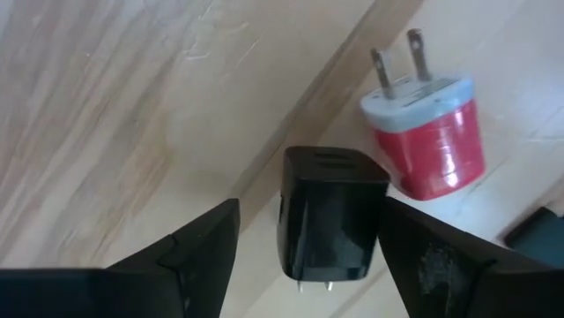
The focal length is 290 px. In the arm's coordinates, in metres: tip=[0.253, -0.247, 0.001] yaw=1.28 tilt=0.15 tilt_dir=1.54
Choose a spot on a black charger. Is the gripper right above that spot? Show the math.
Black charger: pixel (332, 212)
Where the gripper would land: (310, 211)
Offset right in the picture ≈ 0.004 m
Offset up in the picture ≈ 0.008 m
Picture right, in the arm's axes = (cos(yaw), sin(yaw)) = (cos(1.28), sin(1.28)) = (0.287, 0.958)
Picture up, in the arm's axes = (-sin(yaw), cos(yaw)) = (-0.958, 0.287)
Move = offset right × picture right + offset up × picture up = 0.004 × (0.287, 0.958) + 0.008 × (-0.958, 0.287) = (-0.007, 0.006) m
Target = tip + move = (0.253, -0.247) + (-0.007, 0.006) = (0.246, -0.241) m
Distance to move = √((-0.007)² + 0.006²) = 0.009 m
Lined up (within 0.02 m)? 0.009 < 0.02, so yes
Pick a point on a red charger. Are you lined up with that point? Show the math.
Red charger: pixel (430, 140)
Where the gripper would land: (310, 211)
Offset right in the picture ≈ 0.034 m
Offset up in the picture ≈ 0.031 m
Picture right, in the arm's axes = (cos(yaw), sin(yaw)) = (cos(1.28), sin(1.28)) = (0.287, 0.958)
Picture up, in the arm's axes = (-sin(yaw), cos(yaw)) = (-0.958, 0.287)
Move = offset right × picture right + offset up × picture up = 0.034 × (0.287, 0.958) + 0.031 × (-0.958, 0.287) = (-0.020, 0.041) m
Target = tip + move = (0.253, -0.247) + (-0.020, 0.041) = (0.233, -0.206) m
Distance to move = √((-0.020)² + 0.041²) = 0.046 m
Lined up (within 0.02 m)? 0.046 ≥ 0.02, so no
